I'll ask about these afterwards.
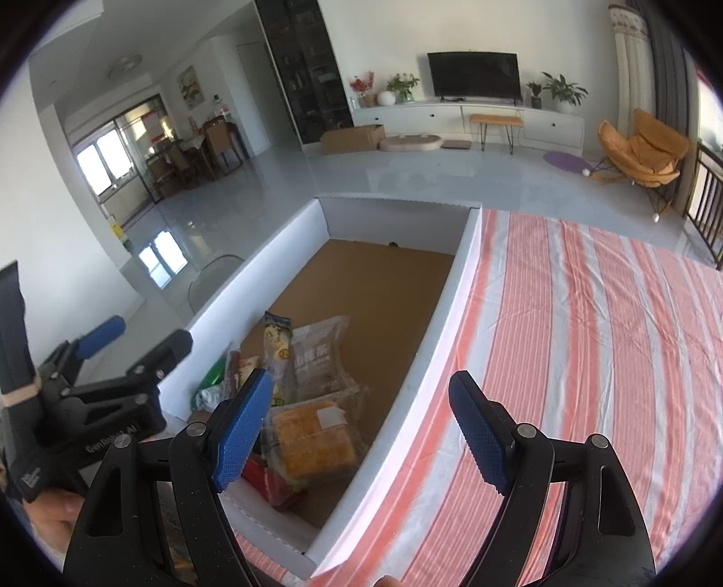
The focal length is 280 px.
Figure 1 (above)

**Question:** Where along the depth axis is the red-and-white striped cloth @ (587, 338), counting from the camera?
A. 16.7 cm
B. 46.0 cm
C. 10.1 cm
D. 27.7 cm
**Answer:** D.

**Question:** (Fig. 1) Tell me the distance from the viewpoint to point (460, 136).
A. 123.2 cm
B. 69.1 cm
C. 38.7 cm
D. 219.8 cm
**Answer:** D.

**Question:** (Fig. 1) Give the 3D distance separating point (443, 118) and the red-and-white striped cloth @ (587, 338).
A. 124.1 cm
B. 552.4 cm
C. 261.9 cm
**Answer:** C.

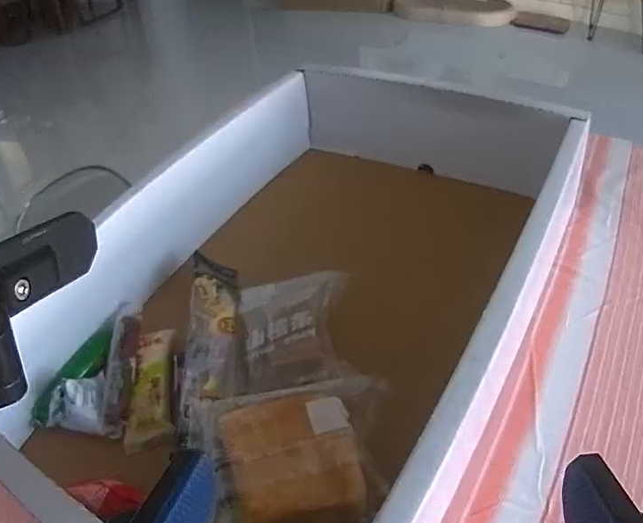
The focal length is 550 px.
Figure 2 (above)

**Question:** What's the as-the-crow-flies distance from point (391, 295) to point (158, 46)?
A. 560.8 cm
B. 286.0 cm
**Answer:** B.

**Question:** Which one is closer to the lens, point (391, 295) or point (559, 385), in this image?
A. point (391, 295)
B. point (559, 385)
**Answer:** B.

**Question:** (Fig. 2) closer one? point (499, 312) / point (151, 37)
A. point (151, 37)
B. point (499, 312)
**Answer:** B.

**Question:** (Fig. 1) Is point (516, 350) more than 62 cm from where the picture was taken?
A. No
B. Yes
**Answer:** A.

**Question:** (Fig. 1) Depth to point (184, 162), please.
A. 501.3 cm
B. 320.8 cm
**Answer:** B.

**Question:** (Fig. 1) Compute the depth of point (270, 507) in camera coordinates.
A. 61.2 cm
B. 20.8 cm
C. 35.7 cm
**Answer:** B.

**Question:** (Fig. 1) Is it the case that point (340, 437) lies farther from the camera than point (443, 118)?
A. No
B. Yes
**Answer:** A.

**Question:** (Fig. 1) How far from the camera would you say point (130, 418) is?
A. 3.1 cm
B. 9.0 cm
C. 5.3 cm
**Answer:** B.

